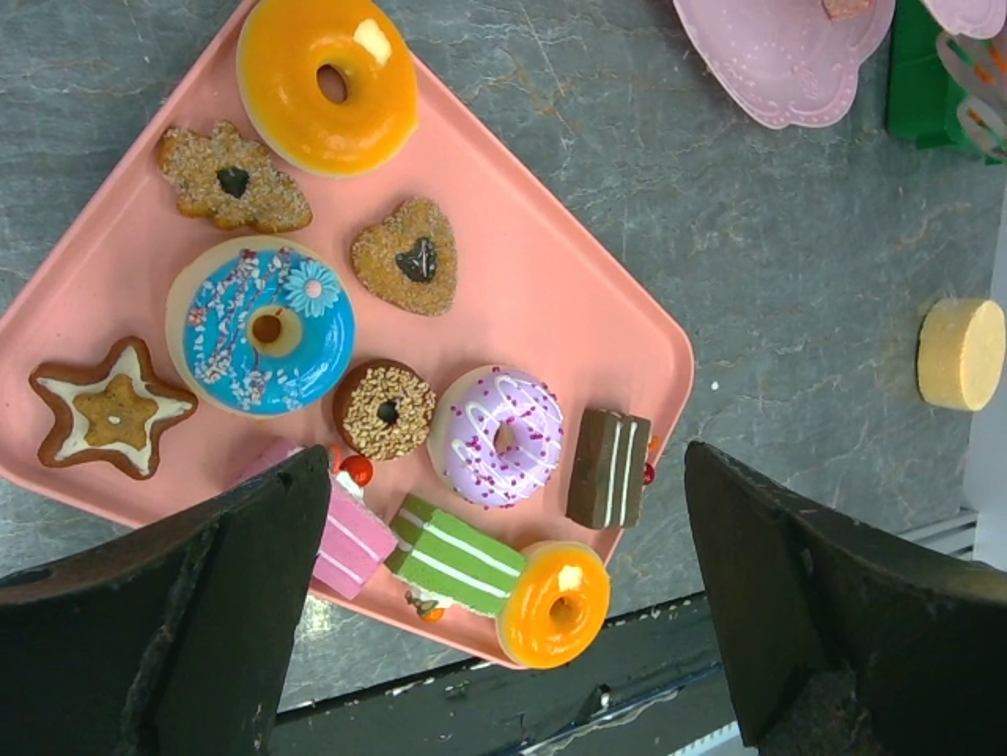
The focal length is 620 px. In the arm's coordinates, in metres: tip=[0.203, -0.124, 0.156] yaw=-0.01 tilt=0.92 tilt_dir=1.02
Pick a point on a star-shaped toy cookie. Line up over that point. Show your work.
Star-shaped toy cookie: pixel (114, 408)
Spot straight below the gripper: (325, 395)
Gap right in the image ≈ -0.077 m
Gap up in the image ≈ 0.002 m
Image right, in the arm's axes = (cos(yaw), sin(yaw)) = (cos(-0.01), sin(-0.01)) = (1.000, -0.010)
Image up, in the arm's axes = (-sin(yaw), cos(yaw)) = (0.010, 1.000)
Move = gap right × image right + gap up × image up = -0.077 × (1.000, -0.010) + 0.002 × (0.010, 1.000) = (-0.077, 0.003) m
Goal = tip + move = (0.203, -0.124) + (-0.077, 0.003) = (0.126, -0.121) m
Length of the move = √((-0.077)² + 0.003²) = 0.077 m
Lined up before moving (within 0.02 m)? 0.077 ≥ 0.02, so no
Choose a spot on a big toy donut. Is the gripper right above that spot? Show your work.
Big toy donut: pixel (295, 40)
Spot straight below the gripper: (325, 395)
Gap right in the image ≈ -0.016 m
Gap up in the image ≈ 0.131 m
Image right, in the arm's axes = (cos(yaw), sin(yaw)) = (cos(-0.01), sin(-0.01)) = (1.000, -0.010)
Image up, in the arm's axes = (-sin(yaw), cos(yaw)) = (0.010, 1.000)
Move = gap right × image right + gap up × image up = -0.016 × (1.000, -0.010) + 0.131 × (0.010, 1.000) = (-0.015, 0.131) m
Goal = tip + move = (0.203, -0.124) + (-0.015, 0.131) = (0.188, 0.007) m
Length of the move = √((-0.015)² + 0.131²) = 0.132 m
Lined up (within 0.02 m)? 0.132 ≥ 0.02, so no
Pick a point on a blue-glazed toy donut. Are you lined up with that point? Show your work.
Blue-glazed toy donut: pixel (260, 314)
Spot straight below the gripper: (325, 395)
Gap right in the image ≈ -0.027 m
Gap up in the image ≈ 0.035 m
Image right, in the arm's axes = (cos(yaw), sin(yaw)) = (cos(-0.01), sin(-0.01)) = (1.000, -0.010)
Image up, in the arm's axes = (-sin(yaw), cos(yaw)) = (0.010, 1.000)
Move = gap right × image right + gap up × image up = -0.027 × (1.000, -0.010) + 0.035 × (0.010, 1.000) = (-0.027, 0.035) m
Goal = tip + move = (0.203, -0.124) + (-0.027, 0.035) = (0.176, -0.089) m
Length of the move = √((-0.027)² + 0.035²) = 0.044 m
Lined up (within 0.02 m)? 0.044 ≥ 0.02, so no
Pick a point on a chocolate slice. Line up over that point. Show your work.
Chocolate slice: pixel (606, 481)
Spot straight below the gripper: (325, 395)
Gap right in the image ≈ 0.150 m
Gap up in the image ≈ -0.058 m
Image right, in the arm's axes = (cos(yaw), sin(yaw)) = (cos(-0.01), sin(-0.01)) = (1.000, -0.010)
Image up, in the arm's axes = (-sin(yaw), cos(yaw)) = (0.010, 1.000)
Move = gap right × image right + gap up × image up = 0.150 × (1.000, -0.010) + (-0.058) × (0.010, 1.000) = (0.149, -0.060) m
Goal = tip + move = (0.203, -0.124) + (0.149, -0.060) = (0.352, -0.184) m
Length of the move = √(0.149² + (-0.060)²) = 0.161 m
Lined up before moving (within 0.02 m)? 0.161 ≥ 0.02, so no
